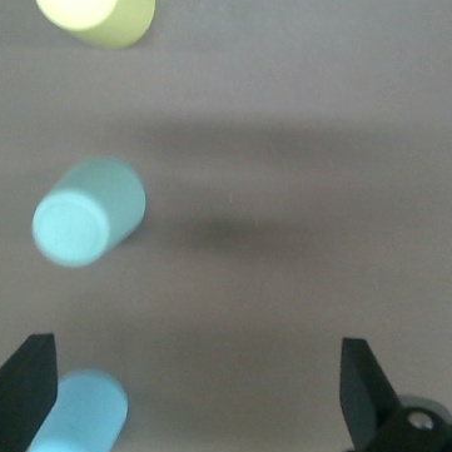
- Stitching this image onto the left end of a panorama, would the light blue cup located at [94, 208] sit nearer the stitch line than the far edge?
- No
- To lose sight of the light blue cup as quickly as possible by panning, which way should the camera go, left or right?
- Right
